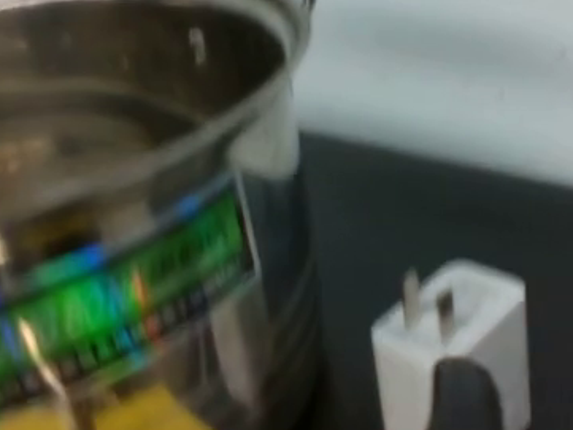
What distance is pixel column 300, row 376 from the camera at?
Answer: It's 33.4 centimetres away.
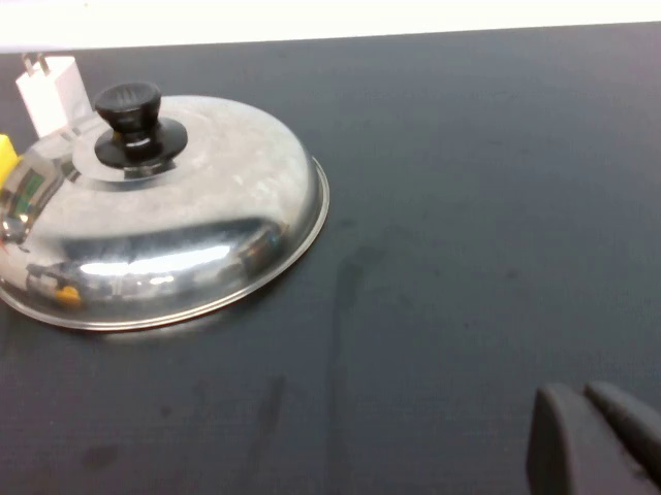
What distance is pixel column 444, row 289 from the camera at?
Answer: It's 35.4 centimetres away.
